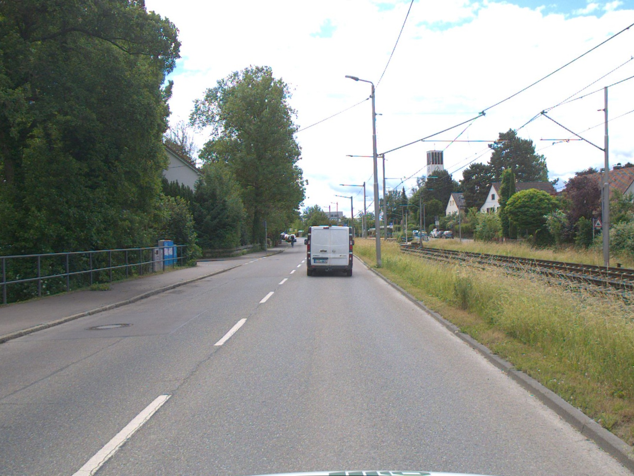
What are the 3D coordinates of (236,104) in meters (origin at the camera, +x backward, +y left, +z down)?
(-71.34, 8.88, -14.09)

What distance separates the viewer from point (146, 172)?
82.1 feet

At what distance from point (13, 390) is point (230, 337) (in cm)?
353

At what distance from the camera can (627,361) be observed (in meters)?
6.19

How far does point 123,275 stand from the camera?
27.0m

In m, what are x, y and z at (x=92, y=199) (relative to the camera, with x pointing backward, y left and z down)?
(-22.54, 7.75, -1.26)

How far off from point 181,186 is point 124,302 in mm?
46846

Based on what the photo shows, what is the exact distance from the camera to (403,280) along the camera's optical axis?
21.3 m

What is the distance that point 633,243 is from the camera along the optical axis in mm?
42232

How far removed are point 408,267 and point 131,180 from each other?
47.1 ft

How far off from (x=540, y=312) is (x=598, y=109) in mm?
25956

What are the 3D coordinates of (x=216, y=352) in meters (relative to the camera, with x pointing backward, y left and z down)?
(-8.66, 1.35, 1.46)

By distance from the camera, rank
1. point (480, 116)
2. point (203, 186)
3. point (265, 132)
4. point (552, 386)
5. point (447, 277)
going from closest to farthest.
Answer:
point (552, 386) < point (447, 277) < point (480, 116) < point (203, 186) < point (265, 132)

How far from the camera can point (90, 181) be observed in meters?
21.9

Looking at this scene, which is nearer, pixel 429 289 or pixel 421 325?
pixel 421 325

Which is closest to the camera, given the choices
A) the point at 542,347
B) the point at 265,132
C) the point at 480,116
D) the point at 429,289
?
the point at 542,347

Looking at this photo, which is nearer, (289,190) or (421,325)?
(421,325)

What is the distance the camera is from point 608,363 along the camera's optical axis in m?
6.69

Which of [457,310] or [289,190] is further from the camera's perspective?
[289,190]

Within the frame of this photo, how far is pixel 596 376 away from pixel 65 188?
1869cm

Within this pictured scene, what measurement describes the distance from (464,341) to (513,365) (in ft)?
6.85

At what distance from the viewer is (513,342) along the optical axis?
866 centimetres

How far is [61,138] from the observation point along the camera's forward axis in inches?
983
